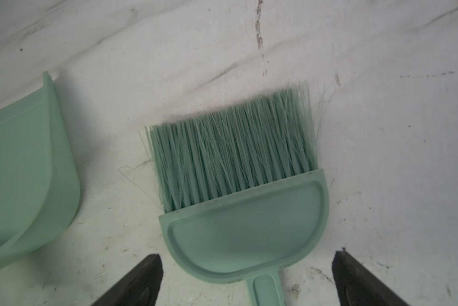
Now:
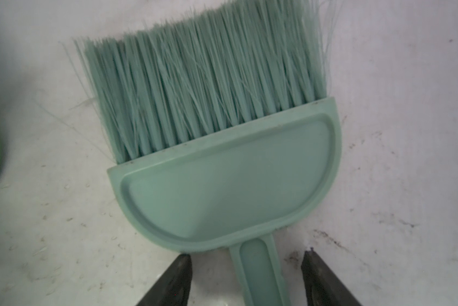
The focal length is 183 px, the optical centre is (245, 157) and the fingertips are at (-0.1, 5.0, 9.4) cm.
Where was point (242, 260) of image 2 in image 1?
[254, 291]
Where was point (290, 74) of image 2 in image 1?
[291, 151]
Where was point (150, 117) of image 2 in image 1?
[191, 179]
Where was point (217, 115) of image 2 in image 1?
[239, 179]
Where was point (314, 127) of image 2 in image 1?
[309, 190]
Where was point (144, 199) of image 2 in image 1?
[184, 239]
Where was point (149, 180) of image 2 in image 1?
[188, 225]
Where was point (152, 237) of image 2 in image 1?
[186, 268]
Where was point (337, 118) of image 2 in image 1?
[326, 185]
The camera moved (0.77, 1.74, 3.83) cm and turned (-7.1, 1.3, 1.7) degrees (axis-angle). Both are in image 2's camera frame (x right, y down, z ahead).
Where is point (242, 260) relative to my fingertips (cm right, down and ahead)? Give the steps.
Match in image 1: (254, 291)
Lens distortion: small
Without the rotation = (254, 291) rotated by (7.1, -1.3, -1.7) degrees = (253, 259)
Shift in x = 253 - 242 = 11 px
Pixels from centre = 253 - 245 = 8 px
Depth = (focal length · move right - pixels from centre · move ahead) / shift = (183 · 0.77 - 8 · 3.83) / 11 = (140.91 - 30.64) / 11 = 110.27 / 11 = 10.0 cm
Right of the camera ≈ -0.2 cm
Down from the camera ≈ 5.3 cm
Offset = (right, down, depth) - fingertips = (-0.2, 5.3, 10.0) - (-0.1, 5.0, 9.4) = (-0.1, 0.3, 0.6) cm
Would the fingertips close on that exact spot? yes
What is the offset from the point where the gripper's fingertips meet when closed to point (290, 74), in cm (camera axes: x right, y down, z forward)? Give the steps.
Match in image 1: (291, 151)
Lens distortion: small, but non-square pixels can throw off triangulation
Estimated depth ≈ 9.2 cm
Right of the camera ≈ 2.3 cm
Down from the camera ≈ -3.9 cm
Offset = (right, down, depth) - fingertips = (2.3, -3.9, 9.2) - (-0.1, 5.0, 9.4) = (2.4, -8.9, -0.2) cm
Would the fingertips close on that exact spot? no
